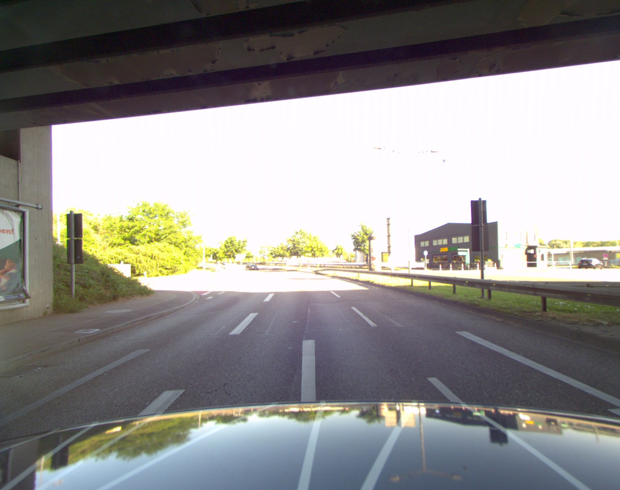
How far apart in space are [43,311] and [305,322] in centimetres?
791

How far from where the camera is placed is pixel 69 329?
738 cm

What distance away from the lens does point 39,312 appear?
8355 mm

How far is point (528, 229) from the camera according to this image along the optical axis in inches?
1659

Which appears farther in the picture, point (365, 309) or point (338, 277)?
point (338, 277)

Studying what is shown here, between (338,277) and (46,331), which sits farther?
(338,277)

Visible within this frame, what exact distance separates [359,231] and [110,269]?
147 ft

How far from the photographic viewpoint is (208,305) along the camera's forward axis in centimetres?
1265

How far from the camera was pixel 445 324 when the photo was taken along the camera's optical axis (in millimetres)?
6785

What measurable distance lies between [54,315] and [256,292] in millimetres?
10086

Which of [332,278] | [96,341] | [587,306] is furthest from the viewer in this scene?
[332,278]

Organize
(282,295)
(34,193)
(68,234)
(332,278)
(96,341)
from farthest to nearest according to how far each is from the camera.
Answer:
(332,278), (282,295), (68,234), (34,193), (96,341)

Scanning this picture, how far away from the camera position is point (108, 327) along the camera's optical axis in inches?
300

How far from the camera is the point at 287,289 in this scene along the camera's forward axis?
62.7ft

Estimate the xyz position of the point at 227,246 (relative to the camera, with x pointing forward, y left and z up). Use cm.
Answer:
(5940, 1740, -41)

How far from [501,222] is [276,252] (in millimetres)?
49748

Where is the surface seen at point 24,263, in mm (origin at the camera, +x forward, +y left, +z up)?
(7948, 7861, -535)

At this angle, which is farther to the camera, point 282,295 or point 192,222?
point 192,222

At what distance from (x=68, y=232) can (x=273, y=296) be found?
8743 mm

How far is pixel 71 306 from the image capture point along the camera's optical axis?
918 centimetres

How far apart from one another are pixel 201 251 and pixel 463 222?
168 ft

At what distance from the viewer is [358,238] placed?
5538cm

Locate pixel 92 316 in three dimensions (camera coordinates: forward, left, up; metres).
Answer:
(9.22, 7.13, -2.38)
